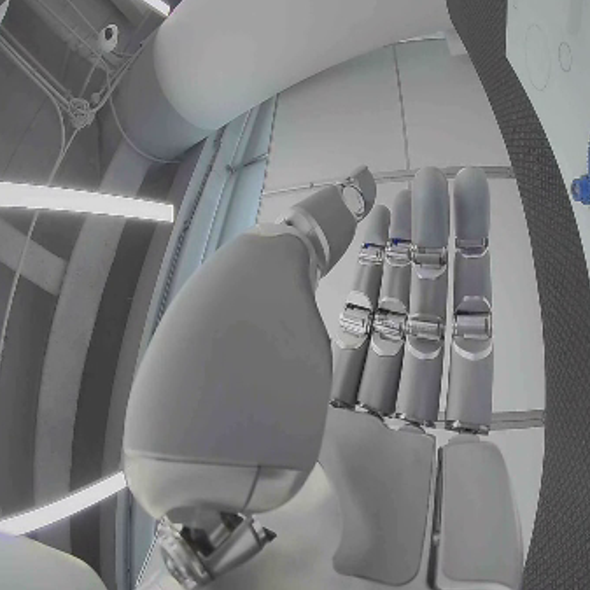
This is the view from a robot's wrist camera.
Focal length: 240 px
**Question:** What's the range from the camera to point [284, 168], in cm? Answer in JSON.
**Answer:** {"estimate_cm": 144.4}

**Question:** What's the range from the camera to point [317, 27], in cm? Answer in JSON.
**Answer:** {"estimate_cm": 95.2}

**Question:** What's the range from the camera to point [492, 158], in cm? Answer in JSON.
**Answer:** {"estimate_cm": 78.9}

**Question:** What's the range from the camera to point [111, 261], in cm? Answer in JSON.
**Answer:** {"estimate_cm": 164.5}

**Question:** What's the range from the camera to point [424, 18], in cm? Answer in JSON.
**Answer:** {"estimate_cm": 75.2}

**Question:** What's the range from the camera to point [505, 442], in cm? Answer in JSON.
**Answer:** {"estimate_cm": 60.0}

